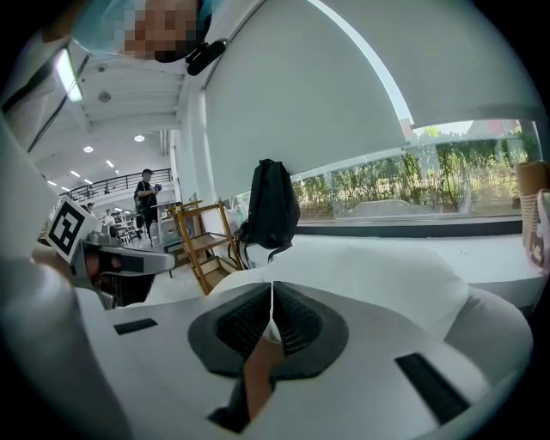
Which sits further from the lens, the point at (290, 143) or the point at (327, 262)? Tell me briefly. The point at (290, 143), by depth.
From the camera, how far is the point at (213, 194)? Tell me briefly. Its depth is about 149.5 centimetres.
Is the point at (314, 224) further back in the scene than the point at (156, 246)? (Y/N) N
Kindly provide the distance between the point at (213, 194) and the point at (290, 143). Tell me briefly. It comes to 121.8 centimetres.
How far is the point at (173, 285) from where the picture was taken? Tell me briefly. Looks like 111.1 centimetres.
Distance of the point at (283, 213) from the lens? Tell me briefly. Maybe 61.9 centimetres.
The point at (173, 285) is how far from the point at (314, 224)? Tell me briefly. They're about 158.6 centimetres apart.
